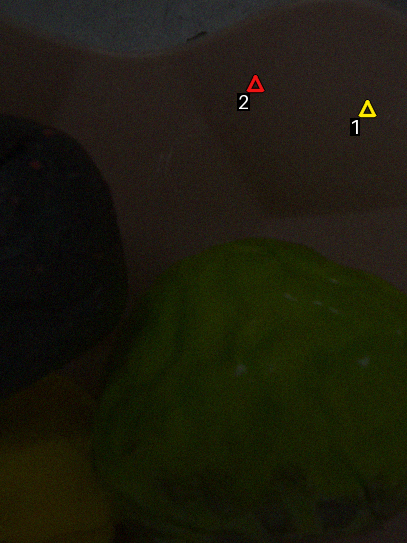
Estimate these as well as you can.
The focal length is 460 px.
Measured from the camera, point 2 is 10.1 cm away.
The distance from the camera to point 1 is 9.6 cm.
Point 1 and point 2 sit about 2.3 cm from each other.
